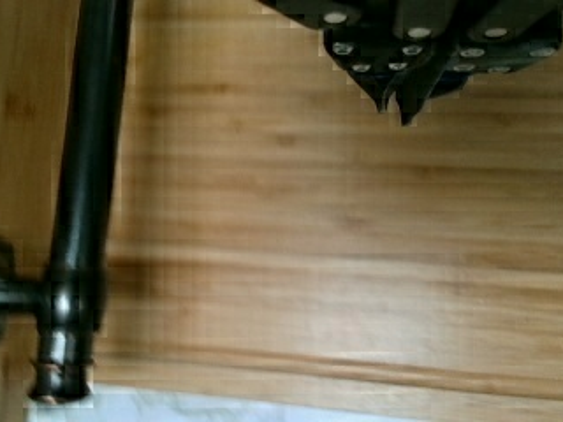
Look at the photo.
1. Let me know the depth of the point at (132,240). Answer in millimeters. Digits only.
303
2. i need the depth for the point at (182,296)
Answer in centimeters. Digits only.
29.4
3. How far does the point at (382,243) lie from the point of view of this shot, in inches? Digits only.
11.0
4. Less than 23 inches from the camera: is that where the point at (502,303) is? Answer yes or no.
Yes
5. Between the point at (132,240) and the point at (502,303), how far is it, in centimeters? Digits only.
19.6
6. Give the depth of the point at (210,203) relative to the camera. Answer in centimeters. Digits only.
29.8
